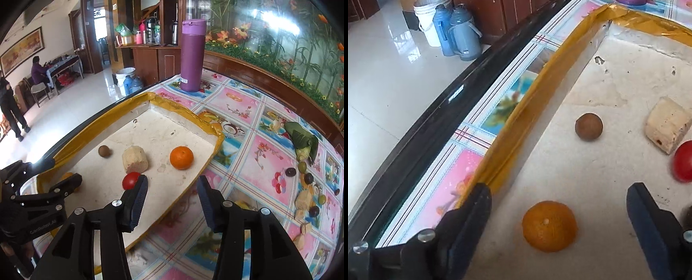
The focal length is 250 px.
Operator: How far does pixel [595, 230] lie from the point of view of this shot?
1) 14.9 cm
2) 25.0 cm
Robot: 1
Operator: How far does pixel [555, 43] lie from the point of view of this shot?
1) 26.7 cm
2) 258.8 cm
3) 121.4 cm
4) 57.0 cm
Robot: 1
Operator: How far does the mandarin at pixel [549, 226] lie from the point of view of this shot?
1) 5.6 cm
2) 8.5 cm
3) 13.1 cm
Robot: 3
